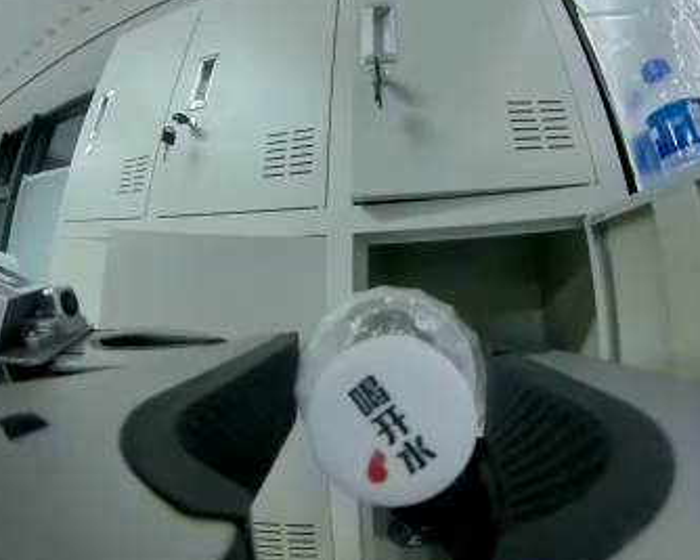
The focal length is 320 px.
**What's the camera's distance to the blue-labelled bottle at pixel <671, 131> in cm? A rough figure will do. Return JSON.**
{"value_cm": 18}

**Which is at a greater distance from the camera, the point at <256, 418> or the point at <483, 319>? Return JSON.**
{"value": "point at <483, 319>"}

**Give me the depth of the point at <418, 30>. (in cm) A rough figure will do. Return JSON.**
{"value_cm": 29}

**Tell me by how much the point at <254, 147> is farther from the camera than the point at <263, 386>. (in cm) A rough figure will do. Return JSON.**
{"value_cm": 29}

**How far into the scene is the point at <225, 103>, counting from the camera in cm? A rough figure will do. Return JSON.**
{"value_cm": 39}

**For the log: distance between the blue-labelled bottle at pixel <671, 131> and the point at <263, 386> in cm? A rough figure will do. Return JSON.**
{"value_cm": 36}

**Is the point at <569, 300> less than 100 cm from the camera? Return JSON.**
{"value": true}

**Can you estimate how far the point at <569, 300> is from the point at <418, 30> in cm? A rough figure will do. Return JSON.**
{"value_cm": 47}

